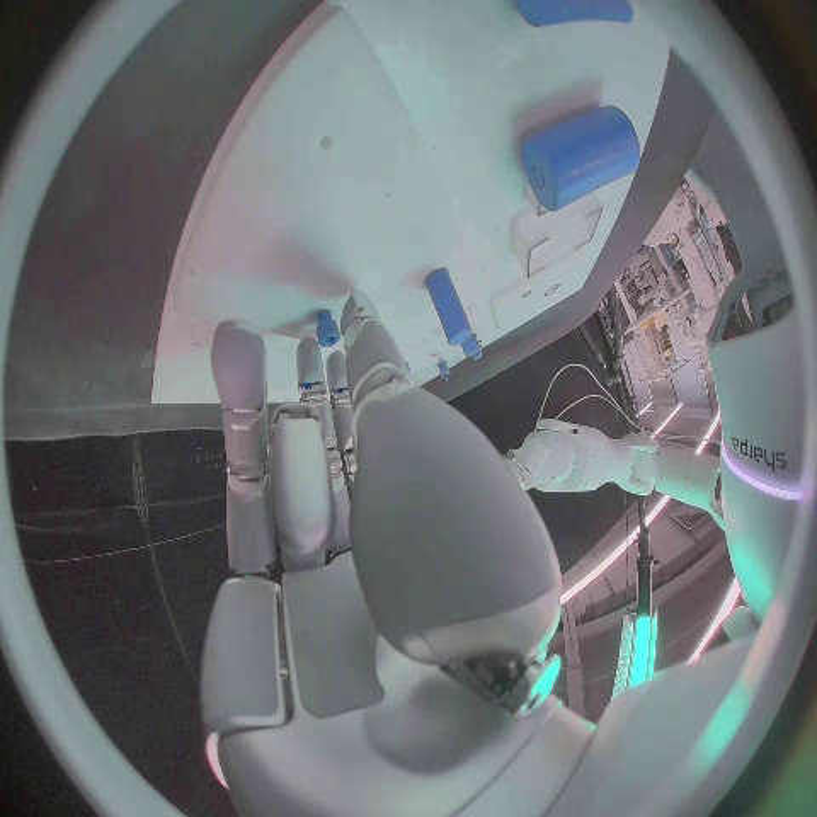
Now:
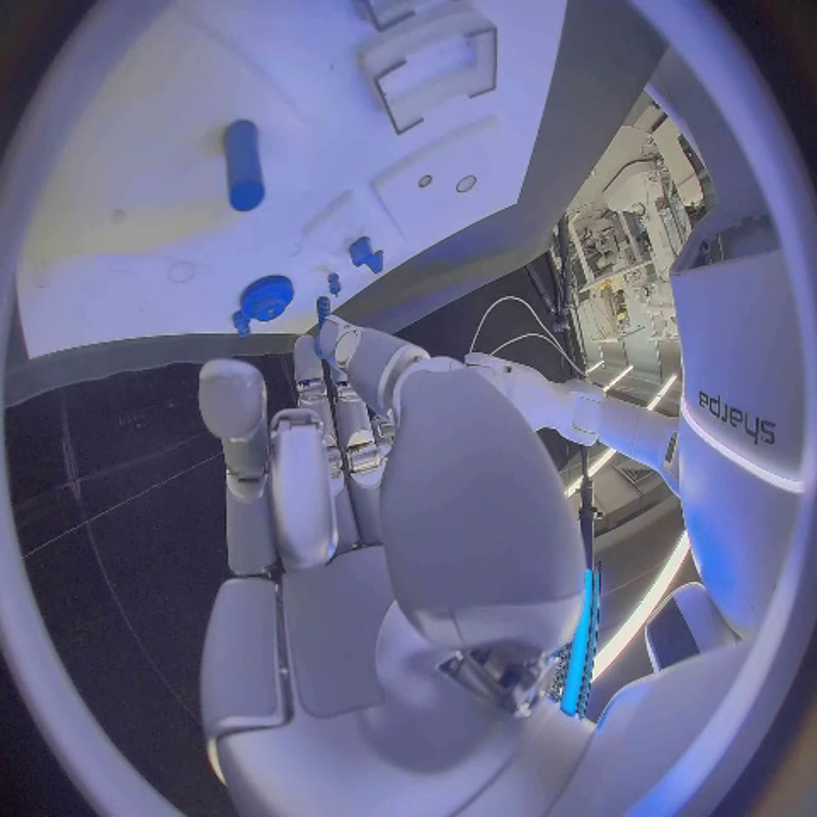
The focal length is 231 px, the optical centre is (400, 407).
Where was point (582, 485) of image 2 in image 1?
[640, 535]
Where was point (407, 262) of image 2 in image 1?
[493, 343]
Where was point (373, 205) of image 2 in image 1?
[487, 312]
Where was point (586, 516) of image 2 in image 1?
[643, 566]
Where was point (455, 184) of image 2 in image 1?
[544, 291]
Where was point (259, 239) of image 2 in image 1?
[403, 336]
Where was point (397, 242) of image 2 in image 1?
[493, 332]
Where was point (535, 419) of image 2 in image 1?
[598, 474]
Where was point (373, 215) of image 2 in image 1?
[485, 318]
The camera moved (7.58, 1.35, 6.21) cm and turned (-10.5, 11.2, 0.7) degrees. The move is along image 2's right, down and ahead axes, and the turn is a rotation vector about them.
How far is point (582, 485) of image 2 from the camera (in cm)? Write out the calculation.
Match in image 1: (640, 535)
Lens distortion: too large to triangulate
Depth ≈ 54.9 cm
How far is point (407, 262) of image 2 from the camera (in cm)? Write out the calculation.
Match in image 1: (493, 343)
Lens distortion: too large to triangulate
Depth ≈ 33.1 cm
